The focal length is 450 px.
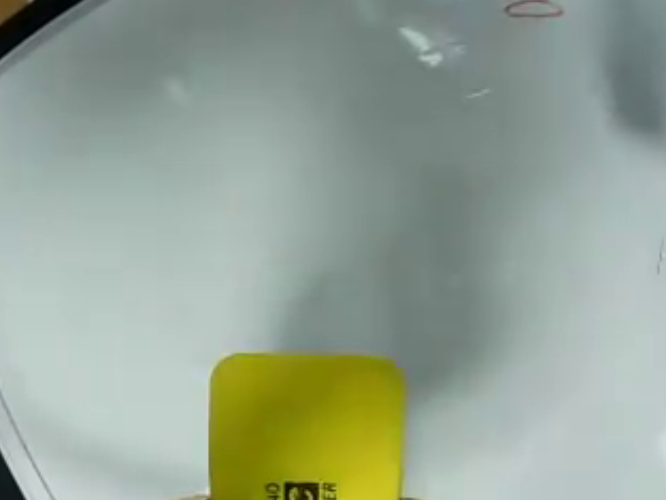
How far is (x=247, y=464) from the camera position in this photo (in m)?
0.091

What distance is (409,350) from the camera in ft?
0.600

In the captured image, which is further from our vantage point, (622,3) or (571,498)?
(622,3)

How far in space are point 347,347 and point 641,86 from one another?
0.244m

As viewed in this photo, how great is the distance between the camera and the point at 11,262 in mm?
187

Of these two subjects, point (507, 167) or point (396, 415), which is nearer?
point (396, 415)

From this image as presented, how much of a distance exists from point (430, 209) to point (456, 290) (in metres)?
0.037

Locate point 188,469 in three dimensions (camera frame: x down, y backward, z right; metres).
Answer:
(0.093, -0.169, -0.062)

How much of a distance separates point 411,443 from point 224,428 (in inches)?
4.23

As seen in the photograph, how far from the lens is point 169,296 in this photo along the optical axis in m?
0.186

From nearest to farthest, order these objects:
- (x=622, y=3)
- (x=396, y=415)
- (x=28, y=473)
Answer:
(x=396, y=415) → (x=28, y=473) → (x=622, y=3)

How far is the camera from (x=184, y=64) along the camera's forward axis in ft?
0.697

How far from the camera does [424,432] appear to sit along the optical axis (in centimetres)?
17.5

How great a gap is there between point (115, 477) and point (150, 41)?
0.740 ft

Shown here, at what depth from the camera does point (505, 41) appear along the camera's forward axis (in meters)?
0.221

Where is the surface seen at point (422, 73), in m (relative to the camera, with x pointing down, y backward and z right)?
(-0.090, -0.213, 0.046)

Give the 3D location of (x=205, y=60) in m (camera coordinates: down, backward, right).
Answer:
(-0.100, -0.213, -0.064)

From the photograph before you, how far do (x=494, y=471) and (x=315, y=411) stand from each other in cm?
12.2

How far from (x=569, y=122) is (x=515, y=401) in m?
0.147

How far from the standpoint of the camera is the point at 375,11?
22.2 cm

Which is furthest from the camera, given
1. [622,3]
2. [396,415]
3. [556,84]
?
[622,3]

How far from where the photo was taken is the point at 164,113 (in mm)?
205

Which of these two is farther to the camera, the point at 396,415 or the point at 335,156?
the point at 335,156
